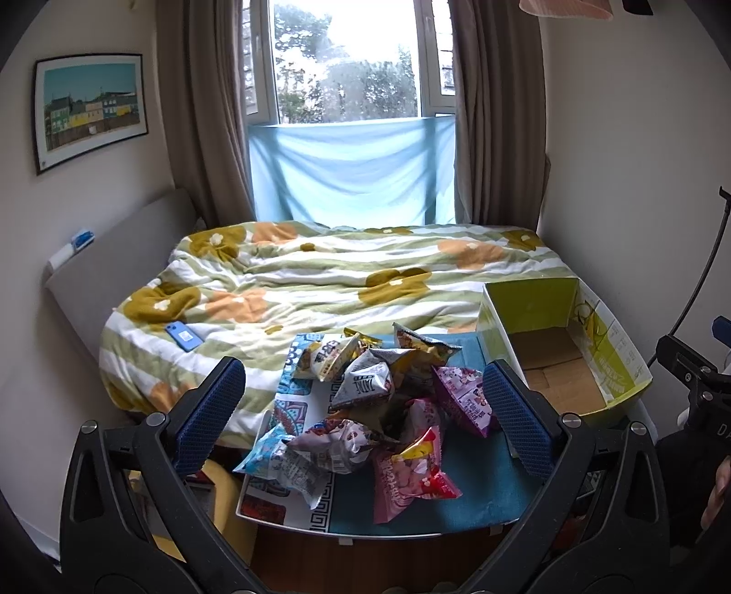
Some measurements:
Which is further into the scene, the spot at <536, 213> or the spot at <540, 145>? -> spot at <536, 213>
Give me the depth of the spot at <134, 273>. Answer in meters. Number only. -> 0.94
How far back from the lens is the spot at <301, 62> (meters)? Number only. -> 1.30
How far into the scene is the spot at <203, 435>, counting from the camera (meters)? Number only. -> 0.07
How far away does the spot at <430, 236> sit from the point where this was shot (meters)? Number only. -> 1.36
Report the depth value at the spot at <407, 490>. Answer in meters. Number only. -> 0.28
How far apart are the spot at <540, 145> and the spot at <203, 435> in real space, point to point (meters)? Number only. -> 1.74
